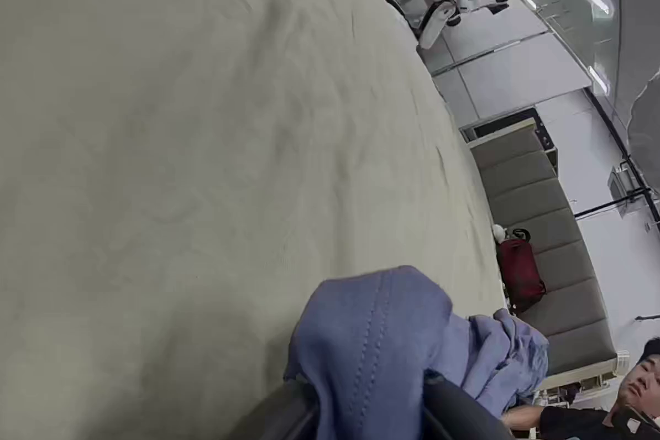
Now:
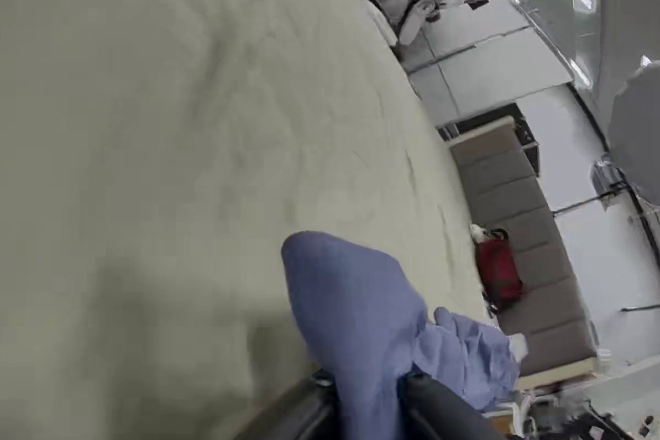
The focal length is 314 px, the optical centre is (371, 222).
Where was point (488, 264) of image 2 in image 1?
[510, 264]
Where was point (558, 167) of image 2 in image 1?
[575, 173]
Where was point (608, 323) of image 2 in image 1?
[623, 330]
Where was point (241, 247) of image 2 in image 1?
[305, 194]
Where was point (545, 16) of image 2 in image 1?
[563, 21]
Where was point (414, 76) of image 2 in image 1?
[436, 79]
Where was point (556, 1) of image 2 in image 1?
[574, 6]
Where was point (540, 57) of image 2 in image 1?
[558, 62]
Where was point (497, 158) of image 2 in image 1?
[519, 160]
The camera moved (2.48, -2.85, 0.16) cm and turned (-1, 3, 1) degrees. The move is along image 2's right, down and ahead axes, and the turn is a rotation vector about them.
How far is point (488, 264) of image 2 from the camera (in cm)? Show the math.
In image 1: (510, 264)
Lens distortion: too large to triangulate
Depth by eye: about 107.5 cm
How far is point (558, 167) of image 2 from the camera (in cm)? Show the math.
In image 1: (575, 173)
Lens distortion: too large to triangulate
Depth by eye: about 616.8 cm
